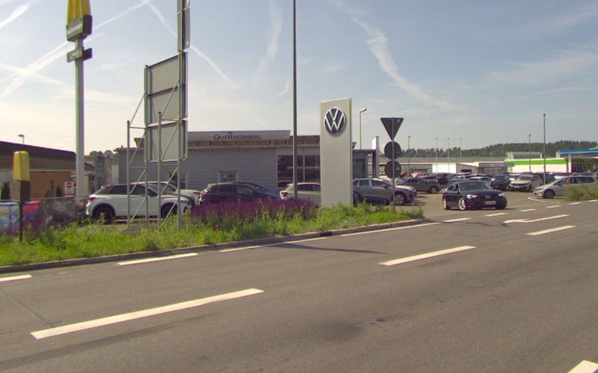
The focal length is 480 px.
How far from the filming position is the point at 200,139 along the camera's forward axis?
95.8ft

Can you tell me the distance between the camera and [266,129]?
2992 cm

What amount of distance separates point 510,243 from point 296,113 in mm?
8220

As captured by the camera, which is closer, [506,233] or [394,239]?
[394,239]

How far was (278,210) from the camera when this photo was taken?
529 inches

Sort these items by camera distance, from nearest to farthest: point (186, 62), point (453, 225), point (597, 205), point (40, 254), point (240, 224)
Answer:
point (40, 254) → point (186, 62) → point (240, 224) → point (453, 225) → point (597, 205)

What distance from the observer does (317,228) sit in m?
12.1

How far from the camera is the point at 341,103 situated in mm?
16397

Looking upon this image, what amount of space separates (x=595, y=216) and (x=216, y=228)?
43.6ft

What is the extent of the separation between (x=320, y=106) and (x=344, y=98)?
3.32ft

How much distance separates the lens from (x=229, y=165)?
29108mm

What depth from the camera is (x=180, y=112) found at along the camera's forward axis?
35.8 feet

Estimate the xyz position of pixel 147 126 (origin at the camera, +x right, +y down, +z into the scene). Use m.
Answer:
(-4.00, -1.53, 12.30)

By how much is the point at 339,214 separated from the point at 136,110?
6179mm

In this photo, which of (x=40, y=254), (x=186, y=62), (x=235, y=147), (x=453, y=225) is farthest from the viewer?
(x=235, y=147)

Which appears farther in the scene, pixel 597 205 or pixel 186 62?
pixel 597 205

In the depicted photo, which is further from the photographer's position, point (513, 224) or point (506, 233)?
point (513, 224)

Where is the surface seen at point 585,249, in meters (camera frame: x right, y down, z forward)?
(5.47, 1.16, 9.59)

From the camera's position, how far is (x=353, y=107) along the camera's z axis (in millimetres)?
15971

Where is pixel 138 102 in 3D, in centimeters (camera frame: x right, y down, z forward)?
(-419, -210, 1214)

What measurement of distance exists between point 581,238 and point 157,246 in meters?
9.39

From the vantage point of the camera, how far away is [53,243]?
872 cm

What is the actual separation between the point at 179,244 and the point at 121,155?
66.9 ft
